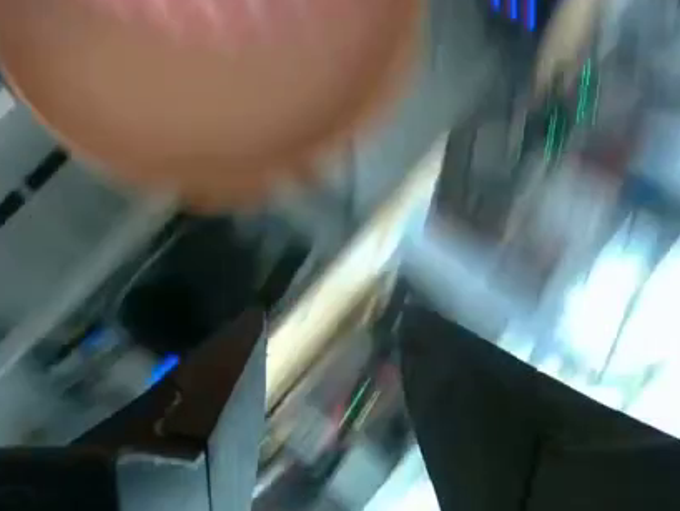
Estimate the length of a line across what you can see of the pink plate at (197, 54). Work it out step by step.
Actual span ≈ 16.7 cm
Edges: (5, 74), (404, 74)
Span in the image = 404 - 5 = 399 px
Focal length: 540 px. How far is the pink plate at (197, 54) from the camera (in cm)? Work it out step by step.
Depth = focal length · actual span / span in the image = 540 · 16.7 / 399 = 22.6 cm
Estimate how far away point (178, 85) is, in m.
0.235
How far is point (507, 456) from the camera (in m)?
0.064
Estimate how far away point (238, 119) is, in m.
0.242
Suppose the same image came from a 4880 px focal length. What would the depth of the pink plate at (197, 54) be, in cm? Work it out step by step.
Depth = focal length · actual span / span in the image = 4880 · 16.7 / 399 = 204.3 cm
